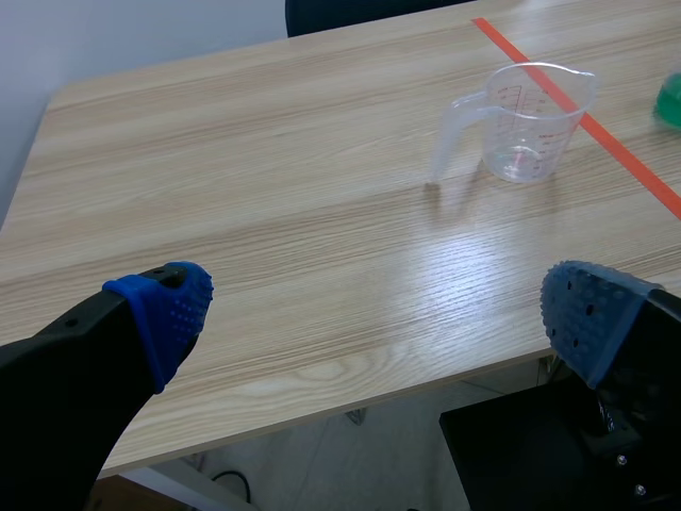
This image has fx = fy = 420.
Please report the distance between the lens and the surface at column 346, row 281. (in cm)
approx. 36.7 centimetres

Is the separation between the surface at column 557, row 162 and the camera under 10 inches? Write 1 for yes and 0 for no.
0

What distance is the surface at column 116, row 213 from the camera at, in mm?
approx. 443 millimetres

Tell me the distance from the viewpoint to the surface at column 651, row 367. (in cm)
approx. 7.7 centimetres

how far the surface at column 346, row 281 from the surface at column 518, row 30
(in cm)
approx. 51.2 centimetres

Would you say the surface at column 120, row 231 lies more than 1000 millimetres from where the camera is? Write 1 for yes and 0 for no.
0

